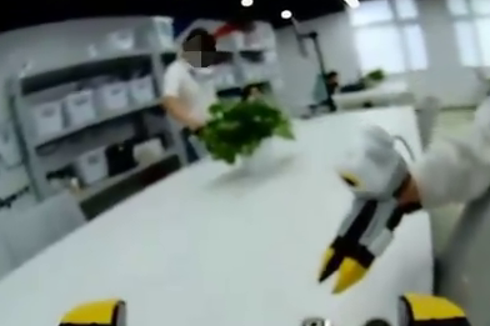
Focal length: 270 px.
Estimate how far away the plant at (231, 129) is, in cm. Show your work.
Real size ≈ 29.9 cm
Edges: (203, 141), (279, 111)
Size in pixels = √((279 − 203)² + (141 − 111)²) = 82 px
Distance = focal length × real size ÷ size in pixels = 270 × 29.9 ÷ 82 = 98.5 cm
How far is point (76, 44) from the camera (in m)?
2.170
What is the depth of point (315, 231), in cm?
55.0
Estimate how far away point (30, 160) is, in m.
1.518
